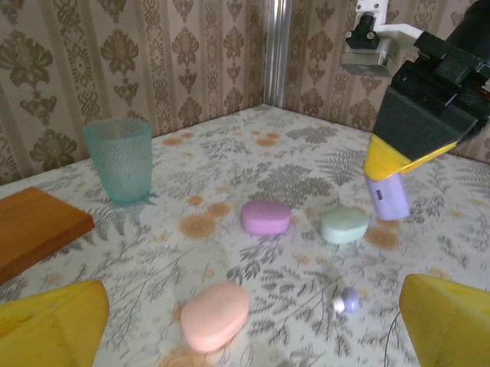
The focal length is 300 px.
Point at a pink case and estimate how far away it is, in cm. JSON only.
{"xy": [216, 314], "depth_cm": 22.9}
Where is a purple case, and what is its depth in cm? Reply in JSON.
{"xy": [266, 218], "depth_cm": 33.8}
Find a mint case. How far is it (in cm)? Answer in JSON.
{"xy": [344, 225], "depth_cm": 33.3}
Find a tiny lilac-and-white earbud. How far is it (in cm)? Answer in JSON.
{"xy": [347, 300], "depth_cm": 26.1}
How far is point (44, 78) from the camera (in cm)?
43.1
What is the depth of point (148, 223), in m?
0.36
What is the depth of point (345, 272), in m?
0.31
